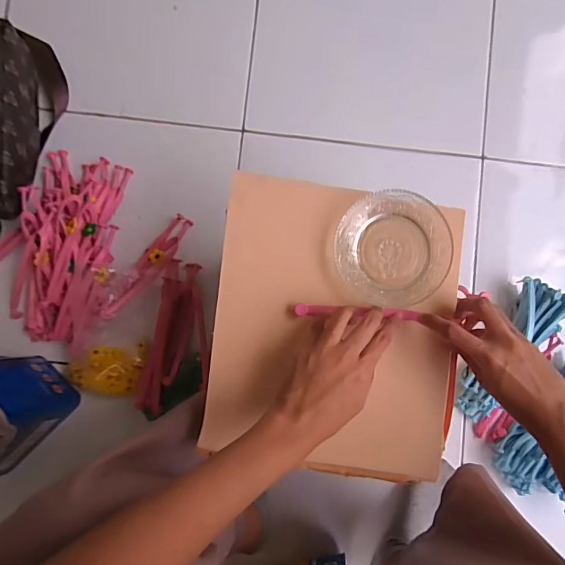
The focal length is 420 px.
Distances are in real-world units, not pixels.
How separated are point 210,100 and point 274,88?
106mm

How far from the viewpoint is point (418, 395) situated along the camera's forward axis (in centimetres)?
39.9

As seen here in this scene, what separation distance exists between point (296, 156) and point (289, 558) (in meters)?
0.633

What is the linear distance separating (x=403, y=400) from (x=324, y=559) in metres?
0.322

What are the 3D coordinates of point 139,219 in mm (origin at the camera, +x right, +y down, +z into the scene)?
(-210, -92, 688)

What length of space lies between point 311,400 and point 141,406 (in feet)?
1.152

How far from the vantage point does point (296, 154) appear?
712 millimetres

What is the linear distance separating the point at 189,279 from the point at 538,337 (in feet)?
1.759

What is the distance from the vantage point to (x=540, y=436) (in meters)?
0.306

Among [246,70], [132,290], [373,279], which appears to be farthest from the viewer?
[246,70]

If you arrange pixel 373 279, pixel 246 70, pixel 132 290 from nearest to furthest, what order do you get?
pixel 373 279 → pixel 132 290 → pixel 246 70

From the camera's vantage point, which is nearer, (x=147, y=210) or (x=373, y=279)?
(x=373, y=279)

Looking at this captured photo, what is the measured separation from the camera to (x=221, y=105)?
716 mm

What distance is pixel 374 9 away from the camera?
74.3cm

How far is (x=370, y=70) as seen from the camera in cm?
73.2

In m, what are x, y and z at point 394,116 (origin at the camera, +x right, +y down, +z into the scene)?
(0.194, -0.278, 0.711)

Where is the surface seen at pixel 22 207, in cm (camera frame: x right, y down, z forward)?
(-35.9, -10.1, 66.3)

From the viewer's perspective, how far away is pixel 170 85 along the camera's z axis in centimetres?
72.9

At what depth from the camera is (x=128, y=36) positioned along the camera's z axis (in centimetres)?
73.5

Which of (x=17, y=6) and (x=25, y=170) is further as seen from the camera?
(x=17, y=6)

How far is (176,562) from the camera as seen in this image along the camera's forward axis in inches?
9.84

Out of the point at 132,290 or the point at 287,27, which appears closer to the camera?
the point at 132,290

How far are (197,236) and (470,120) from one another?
1.581 feet
